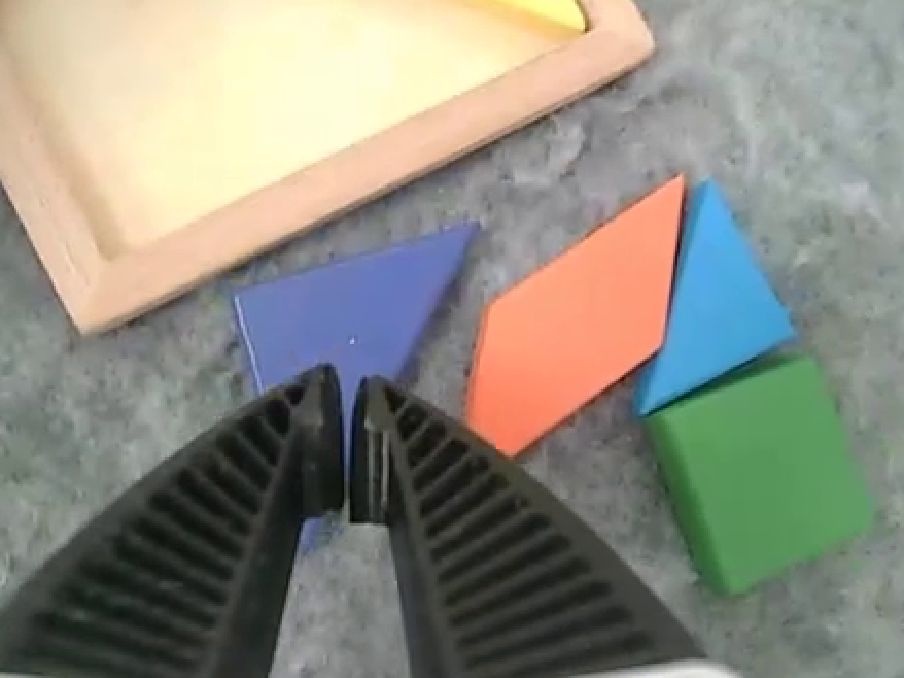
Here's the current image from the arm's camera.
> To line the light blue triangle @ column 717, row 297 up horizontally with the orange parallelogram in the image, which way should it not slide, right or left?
right
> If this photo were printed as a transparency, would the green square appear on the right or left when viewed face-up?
right
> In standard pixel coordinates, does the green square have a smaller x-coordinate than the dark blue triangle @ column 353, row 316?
no
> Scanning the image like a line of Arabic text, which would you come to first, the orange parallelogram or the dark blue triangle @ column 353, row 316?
the orange parallelogram
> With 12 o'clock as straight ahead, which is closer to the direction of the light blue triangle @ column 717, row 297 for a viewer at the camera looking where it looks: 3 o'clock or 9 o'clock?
3 o'clock
